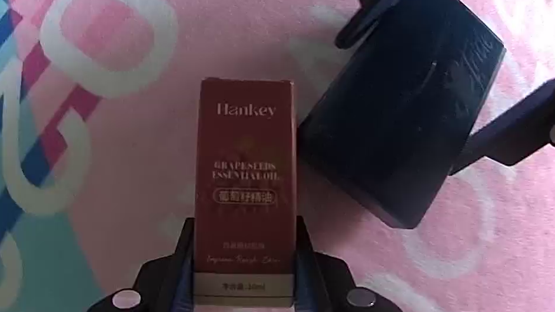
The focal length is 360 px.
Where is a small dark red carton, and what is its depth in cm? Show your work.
Position in the image: (243, 235)
Edges: (242, 305), (249, 80)
Size in pixels = √((249 - 242)² + (305 - 80)²) = 225 px
True size ≈ 6.4 cm
Distance from the camera = focal length · true size / size in pixels = 360 · 6.4 / 225 = 10.2 cm
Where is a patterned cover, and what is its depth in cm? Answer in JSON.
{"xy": [8, 163], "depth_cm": 12.7}
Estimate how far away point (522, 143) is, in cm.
9.4
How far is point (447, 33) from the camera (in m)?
0.116
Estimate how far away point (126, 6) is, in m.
0.140
